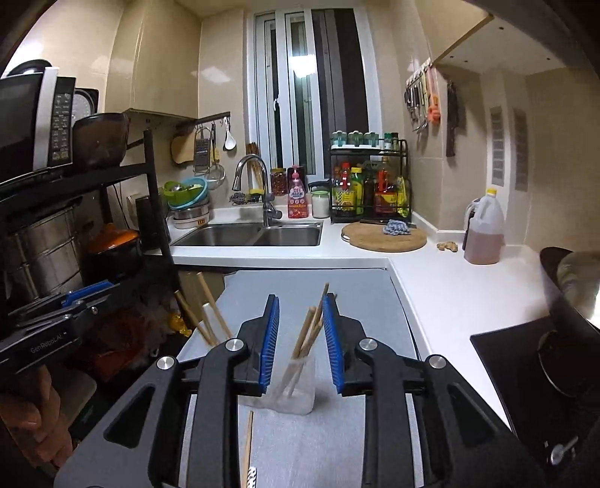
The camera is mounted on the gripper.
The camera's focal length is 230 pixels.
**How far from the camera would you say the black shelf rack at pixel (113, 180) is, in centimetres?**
50.2 cm

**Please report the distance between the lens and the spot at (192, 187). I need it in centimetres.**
110.3 cm

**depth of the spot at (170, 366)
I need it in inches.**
2.5 in

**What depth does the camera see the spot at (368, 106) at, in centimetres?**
110.3 cm

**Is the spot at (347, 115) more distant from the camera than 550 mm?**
yes

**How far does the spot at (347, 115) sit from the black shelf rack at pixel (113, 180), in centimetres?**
119.7 cm

